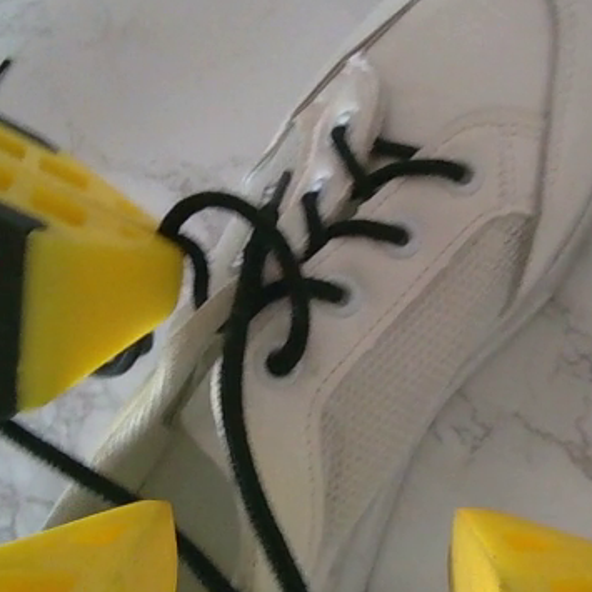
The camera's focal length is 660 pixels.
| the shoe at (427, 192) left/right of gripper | Right |
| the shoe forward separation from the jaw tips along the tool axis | 67 millimetres |
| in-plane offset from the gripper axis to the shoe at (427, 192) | Right: 24 millimetres / up: 31 millimetres |
